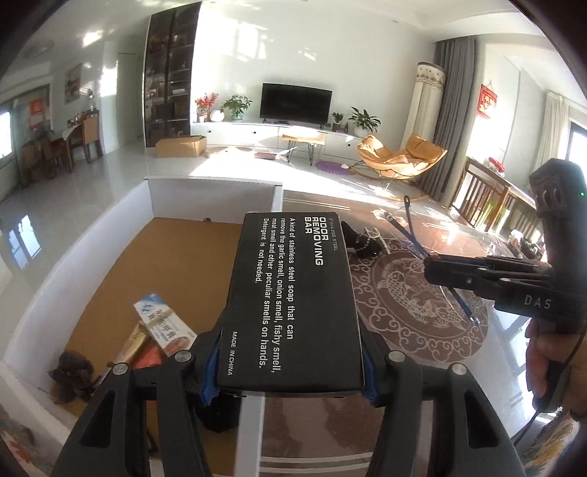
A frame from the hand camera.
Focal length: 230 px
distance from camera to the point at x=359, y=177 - 2.34 m
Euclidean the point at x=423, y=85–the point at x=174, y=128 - 3.33 m
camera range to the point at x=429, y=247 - 0.52 m
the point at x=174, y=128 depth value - 2.48 m
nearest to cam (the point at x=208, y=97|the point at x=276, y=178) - The point at x=276, y=178
